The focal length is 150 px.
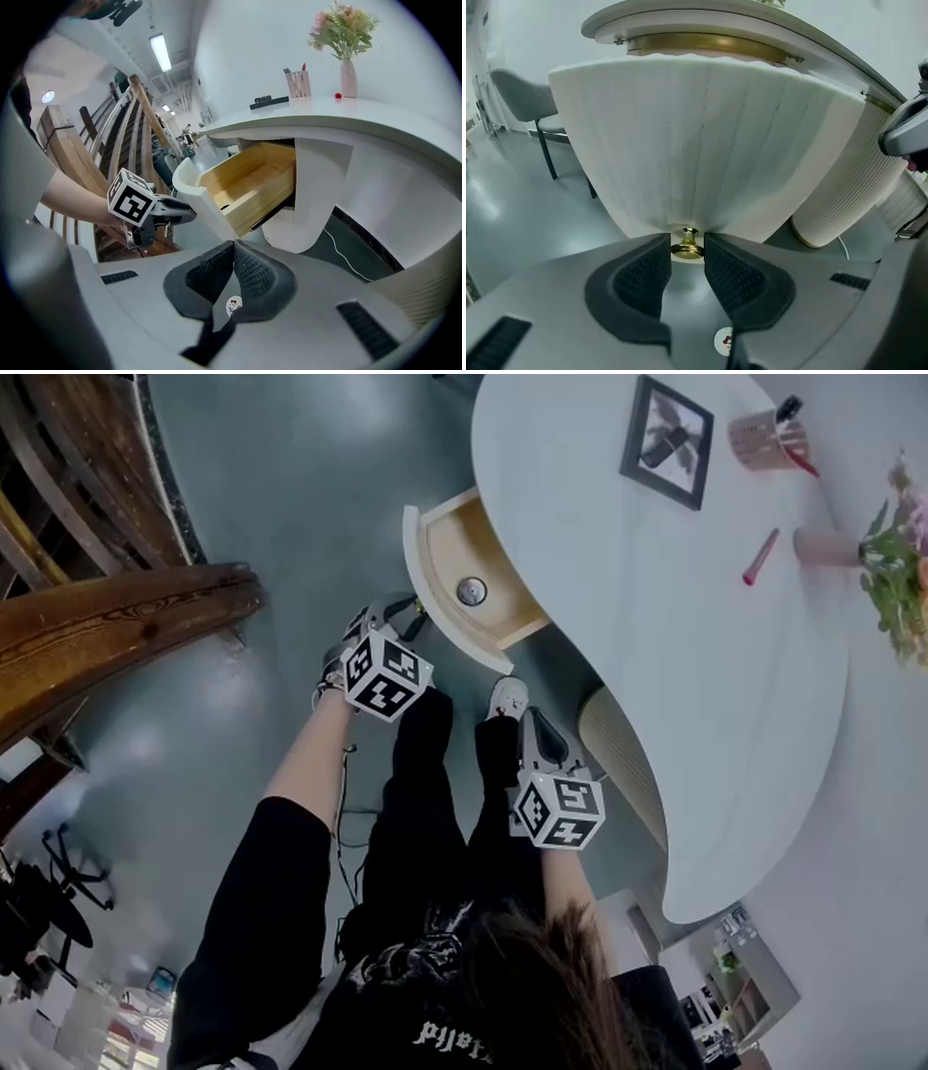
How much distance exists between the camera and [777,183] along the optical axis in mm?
92

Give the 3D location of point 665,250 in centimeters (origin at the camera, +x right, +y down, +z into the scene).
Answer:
(-2.2, 4.7, 10.1)

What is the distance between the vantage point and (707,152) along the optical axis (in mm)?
76

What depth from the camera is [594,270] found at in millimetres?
50

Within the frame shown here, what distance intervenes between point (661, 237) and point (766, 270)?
6.8cm

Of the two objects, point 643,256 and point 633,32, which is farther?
point 633,32

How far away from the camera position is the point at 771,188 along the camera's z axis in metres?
0.10

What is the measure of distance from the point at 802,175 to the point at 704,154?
2.85 inches

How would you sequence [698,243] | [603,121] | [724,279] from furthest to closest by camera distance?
[698,243], [724,279], [603,121]

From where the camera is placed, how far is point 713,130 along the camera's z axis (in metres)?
0.07

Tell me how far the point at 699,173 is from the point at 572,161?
4.420 feet

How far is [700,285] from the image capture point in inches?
23.15

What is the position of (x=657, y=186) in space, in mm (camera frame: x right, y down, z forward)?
(-25, 1, 93)

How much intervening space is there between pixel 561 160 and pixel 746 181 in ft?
4.82

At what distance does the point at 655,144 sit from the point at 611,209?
8.2 cm

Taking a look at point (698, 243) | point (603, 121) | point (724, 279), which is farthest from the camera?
point (698, 243)

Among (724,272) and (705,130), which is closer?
(705,130)

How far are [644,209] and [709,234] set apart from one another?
0.05 m

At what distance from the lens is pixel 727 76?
0.05 m

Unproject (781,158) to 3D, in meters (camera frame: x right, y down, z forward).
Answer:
(0.049, -0.014, 0.079)

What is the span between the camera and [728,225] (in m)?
0.11

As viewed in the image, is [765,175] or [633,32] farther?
[633,32]

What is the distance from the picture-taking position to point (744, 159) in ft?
0.26
